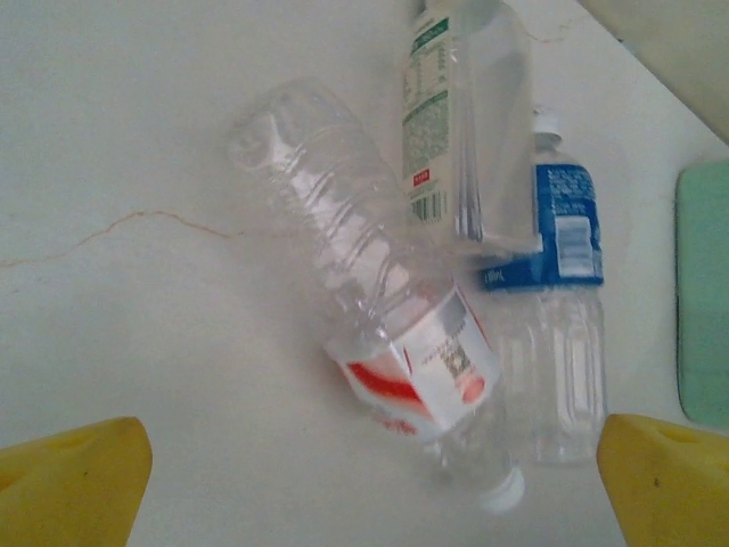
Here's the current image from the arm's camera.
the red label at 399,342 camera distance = 18.2 cm
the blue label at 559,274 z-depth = 24.1 cm
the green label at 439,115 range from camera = 22.8 cm
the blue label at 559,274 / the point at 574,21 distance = 25.5 cm
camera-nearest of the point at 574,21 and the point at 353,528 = the point at 353,528
